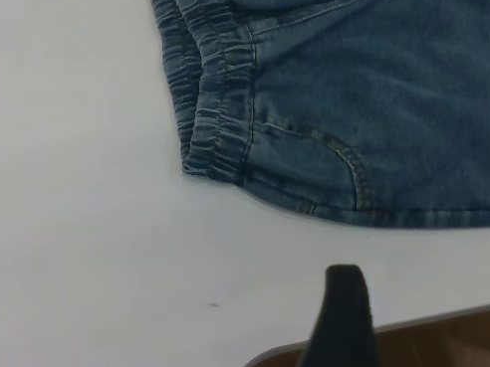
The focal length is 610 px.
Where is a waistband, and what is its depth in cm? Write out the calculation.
Position in the image: (206, 47)
Edges: (164, 67), (253, 48)
Apparent size = sqrt((253 - 164)**2 + (67 - 48)**2) = 91 px
Physical size ~ 7.5 cm
Distance = focal length * physical size / apparent size = 610 * 7.5 / 91 = 50.3 cm
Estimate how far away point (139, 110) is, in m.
0.481
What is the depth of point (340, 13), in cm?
48.7
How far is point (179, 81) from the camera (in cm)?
47.6
